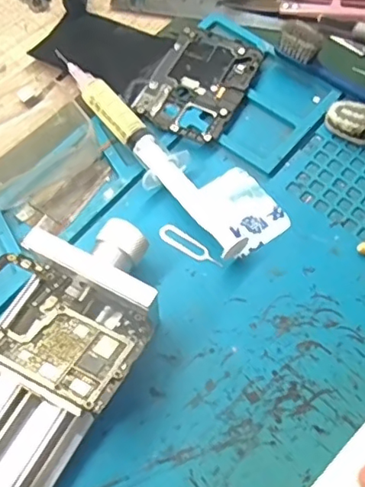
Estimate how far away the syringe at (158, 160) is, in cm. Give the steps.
Opposite edges: (57, 50), (239, 255)
Actual size ≈ 13.0 cm
Apparent size = sqrt((239 - 57)^2 + (255 - 50)^2) = 274 px
Focal length ≈ 550 px
Depth = focal length * actual size / apparent size = 550 * 13.0 / 274 = 26.1 cm
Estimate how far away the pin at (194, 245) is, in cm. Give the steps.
Opposite edges: (160, 227), (220, 266)
Actual size ≈ 3.2 cm
Apparent size = sqrt((220 - 160)^2 + (266 - 227)^2) = 72 px
Depth = focal length * actual size / apparent size = 550 * 3.2 / 72 = 24.4 cm
